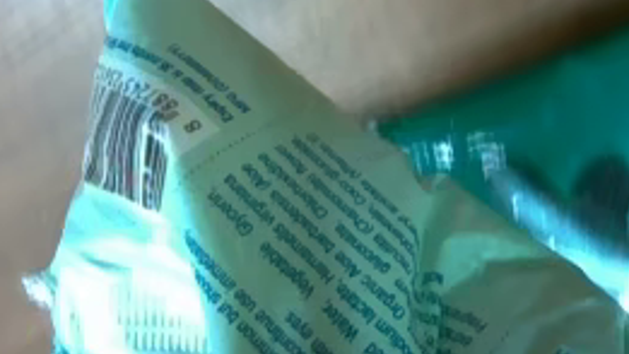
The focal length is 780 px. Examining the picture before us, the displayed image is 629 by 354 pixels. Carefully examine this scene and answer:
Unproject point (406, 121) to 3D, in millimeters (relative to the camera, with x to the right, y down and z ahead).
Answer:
(21, -13, 178)

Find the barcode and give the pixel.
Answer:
(126, 136)

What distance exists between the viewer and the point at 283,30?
0.180 m

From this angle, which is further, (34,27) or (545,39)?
(34,27)

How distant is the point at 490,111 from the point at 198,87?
9.1 cm

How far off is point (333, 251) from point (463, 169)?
0.307 ft

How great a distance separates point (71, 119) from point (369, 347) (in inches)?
6.09

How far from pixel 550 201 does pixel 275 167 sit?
0.320 feet

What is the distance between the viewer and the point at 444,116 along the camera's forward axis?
172 millimetres

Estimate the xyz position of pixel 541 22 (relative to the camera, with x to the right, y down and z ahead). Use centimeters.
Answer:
(4.7, -3.2, 15.7)

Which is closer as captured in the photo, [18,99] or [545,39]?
[545,39]

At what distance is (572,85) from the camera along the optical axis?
0.155 metres

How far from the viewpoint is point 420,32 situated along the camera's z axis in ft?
0.551

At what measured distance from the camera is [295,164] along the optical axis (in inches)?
3.44

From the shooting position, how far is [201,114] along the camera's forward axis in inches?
3.49

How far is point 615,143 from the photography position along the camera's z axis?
0.510 feet

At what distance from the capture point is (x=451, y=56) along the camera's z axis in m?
0.168
